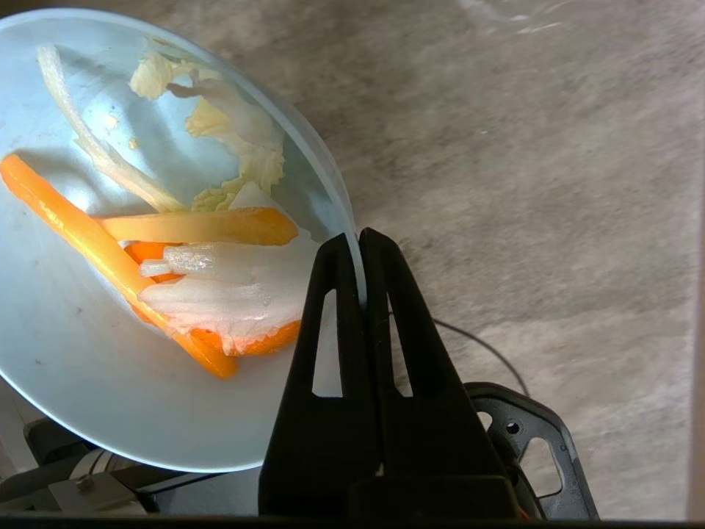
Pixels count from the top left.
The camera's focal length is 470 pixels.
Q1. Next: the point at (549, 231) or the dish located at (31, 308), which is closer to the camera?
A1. the dish located at (31, 308)

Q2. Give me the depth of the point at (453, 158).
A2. 697mm

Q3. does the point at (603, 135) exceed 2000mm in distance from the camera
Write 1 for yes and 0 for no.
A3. 0

